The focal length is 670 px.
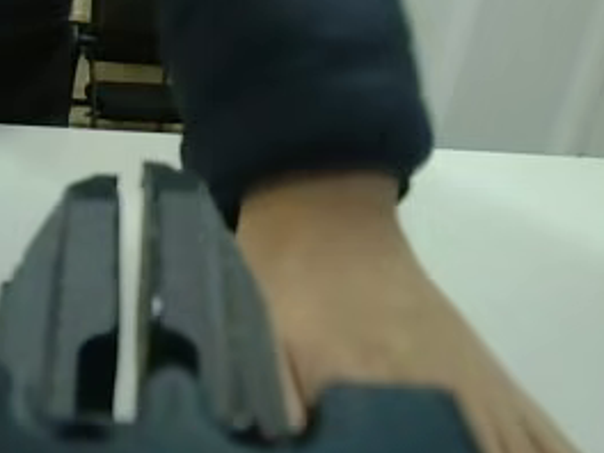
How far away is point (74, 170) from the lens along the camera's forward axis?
1.637 ft

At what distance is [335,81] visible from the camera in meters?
0.250

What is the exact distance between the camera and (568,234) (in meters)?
0.557

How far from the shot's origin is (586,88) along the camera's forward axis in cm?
355.5

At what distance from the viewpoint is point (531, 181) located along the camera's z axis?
27.55 inches

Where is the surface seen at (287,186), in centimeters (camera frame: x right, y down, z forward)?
(-0.5, -1.4, 24.8)

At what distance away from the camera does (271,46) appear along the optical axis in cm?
25.4

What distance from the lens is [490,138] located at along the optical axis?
3.547 m

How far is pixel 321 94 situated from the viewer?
24.8 centimetres

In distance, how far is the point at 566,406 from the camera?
320mm
